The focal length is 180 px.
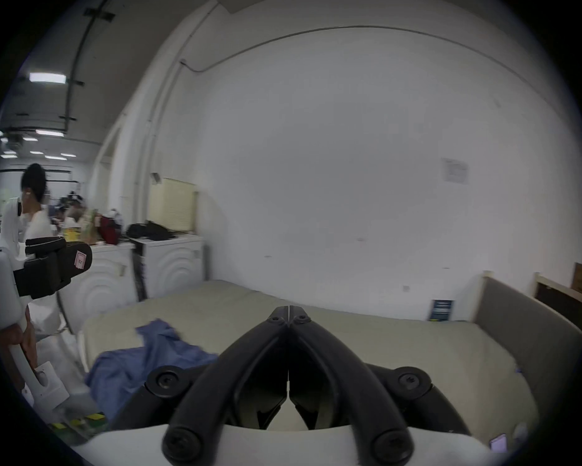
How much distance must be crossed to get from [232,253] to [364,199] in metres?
1.11

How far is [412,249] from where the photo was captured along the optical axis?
910mm

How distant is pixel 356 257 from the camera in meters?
1.05

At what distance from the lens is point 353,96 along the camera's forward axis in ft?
3.23

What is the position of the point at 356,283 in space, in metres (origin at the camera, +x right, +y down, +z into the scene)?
(0.416, 0.322, 1.053)

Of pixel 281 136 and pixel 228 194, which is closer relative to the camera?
pixel 281 136

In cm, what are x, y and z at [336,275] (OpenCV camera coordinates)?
(29.8, 27.3, 110.3)

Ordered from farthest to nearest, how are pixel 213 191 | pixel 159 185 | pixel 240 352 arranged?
pixel 213 191
pixel 159 185
pixel 240 352

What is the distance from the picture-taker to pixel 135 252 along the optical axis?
34.65 inches

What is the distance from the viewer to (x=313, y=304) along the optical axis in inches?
45.99

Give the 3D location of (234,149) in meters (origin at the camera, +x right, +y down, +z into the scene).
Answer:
(-0.501, -0.740, 1.399)

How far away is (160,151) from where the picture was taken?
162.6 centimetres

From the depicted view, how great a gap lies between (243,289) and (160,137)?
205.6 cm

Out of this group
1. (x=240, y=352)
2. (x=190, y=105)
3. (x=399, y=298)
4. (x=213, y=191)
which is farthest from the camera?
(x=190, y=105)

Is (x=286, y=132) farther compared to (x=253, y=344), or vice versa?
(x=286, y=132)

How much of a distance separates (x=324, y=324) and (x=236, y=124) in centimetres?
171.5

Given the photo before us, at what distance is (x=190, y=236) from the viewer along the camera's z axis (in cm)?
137.4

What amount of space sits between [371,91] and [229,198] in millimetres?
1421

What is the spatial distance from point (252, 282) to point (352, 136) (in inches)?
51.62

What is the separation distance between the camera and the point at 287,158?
1207 millimetres

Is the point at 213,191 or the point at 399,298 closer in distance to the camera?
the point at 399,298

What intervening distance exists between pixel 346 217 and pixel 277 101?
1.11 metres

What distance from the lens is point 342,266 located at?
1088mm
